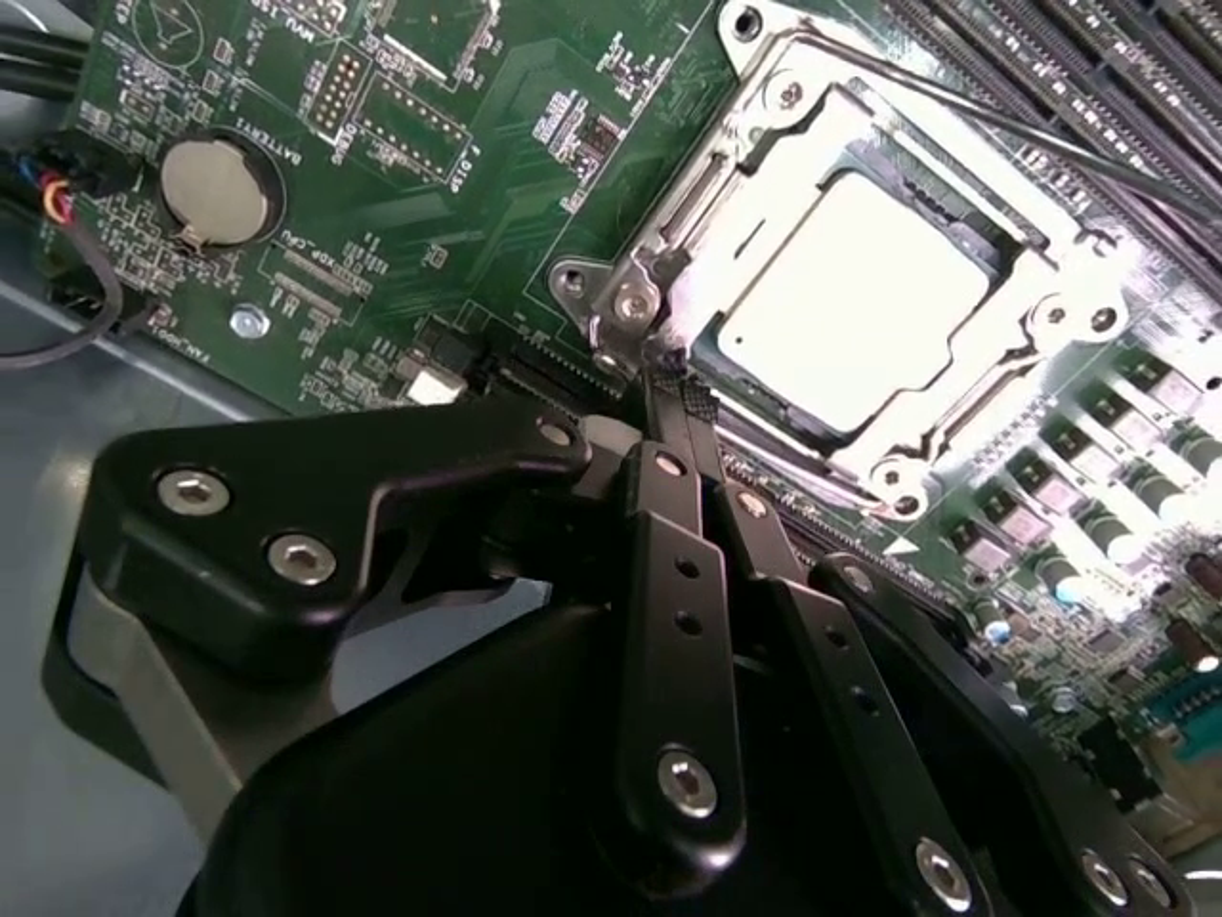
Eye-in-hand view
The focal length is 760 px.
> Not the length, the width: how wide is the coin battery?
about 2.3 centimeters
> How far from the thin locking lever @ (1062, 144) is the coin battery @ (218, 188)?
about 15.7 centimeters
